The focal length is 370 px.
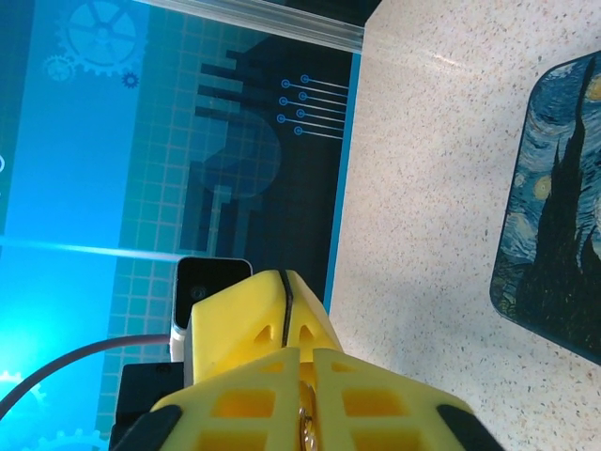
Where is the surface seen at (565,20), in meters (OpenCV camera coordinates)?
(0.192, -0.152, 0.265)

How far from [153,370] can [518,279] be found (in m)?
0.180

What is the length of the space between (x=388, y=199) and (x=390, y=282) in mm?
117

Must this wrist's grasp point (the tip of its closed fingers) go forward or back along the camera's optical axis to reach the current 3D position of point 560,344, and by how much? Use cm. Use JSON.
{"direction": "forward", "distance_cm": 6.5}

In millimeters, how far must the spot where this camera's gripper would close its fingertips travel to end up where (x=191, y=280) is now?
124

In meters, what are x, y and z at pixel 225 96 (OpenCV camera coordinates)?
(-0.151, -0.265, 0.730)

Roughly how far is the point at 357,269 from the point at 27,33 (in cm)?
71.5

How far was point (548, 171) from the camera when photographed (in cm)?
17.4

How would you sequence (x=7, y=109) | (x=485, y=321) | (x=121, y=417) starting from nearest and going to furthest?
(x=121, y=417), (x=485, y=321), (x=7, y=109)

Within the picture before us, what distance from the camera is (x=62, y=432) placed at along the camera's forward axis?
0.671 meters

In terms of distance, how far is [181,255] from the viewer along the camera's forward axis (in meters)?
0.715

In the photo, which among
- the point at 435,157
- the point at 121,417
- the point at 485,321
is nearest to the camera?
the point at 121,417

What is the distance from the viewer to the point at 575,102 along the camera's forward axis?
0.165 m

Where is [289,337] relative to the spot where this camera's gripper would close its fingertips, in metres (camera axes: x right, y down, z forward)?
(-0.005, -0.002, 0.017)

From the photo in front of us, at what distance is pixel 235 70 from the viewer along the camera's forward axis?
2.405 ft

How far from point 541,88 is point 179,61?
685 millimetres

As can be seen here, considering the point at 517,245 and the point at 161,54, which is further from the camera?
the point at 161,54

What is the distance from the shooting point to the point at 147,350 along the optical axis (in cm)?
70.0

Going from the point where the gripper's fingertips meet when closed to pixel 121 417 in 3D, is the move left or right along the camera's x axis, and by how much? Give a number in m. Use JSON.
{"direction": "left", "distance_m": 0.072}

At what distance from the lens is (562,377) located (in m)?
0.232

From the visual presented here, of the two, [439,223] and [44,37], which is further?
[44,37]

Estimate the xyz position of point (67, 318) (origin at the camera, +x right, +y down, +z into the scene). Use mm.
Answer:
(-432, 163, 670)

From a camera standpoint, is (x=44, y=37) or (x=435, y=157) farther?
(x=44, y=37)

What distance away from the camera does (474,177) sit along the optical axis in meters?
0.342

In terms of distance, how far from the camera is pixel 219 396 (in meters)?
0.070

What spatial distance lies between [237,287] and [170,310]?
64.8 centimetres

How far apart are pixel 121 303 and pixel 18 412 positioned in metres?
0.257
